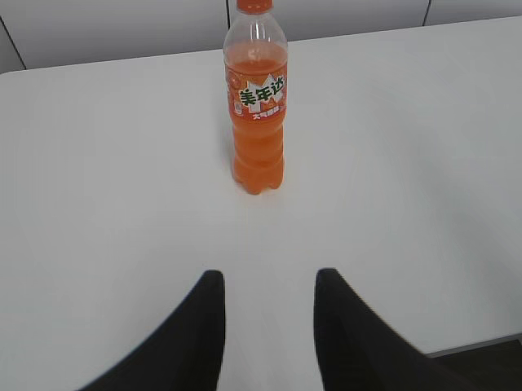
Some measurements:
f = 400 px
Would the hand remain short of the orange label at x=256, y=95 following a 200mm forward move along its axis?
yes
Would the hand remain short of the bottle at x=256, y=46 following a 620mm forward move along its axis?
no
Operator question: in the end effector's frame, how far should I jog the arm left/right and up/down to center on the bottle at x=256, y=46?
8mm to the left; 60mm up
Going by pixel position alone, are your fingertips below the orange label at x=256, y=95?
yes
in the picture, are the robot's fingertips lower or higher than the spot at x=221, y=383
higher
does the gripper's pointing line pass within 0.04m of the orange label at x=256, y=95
yes
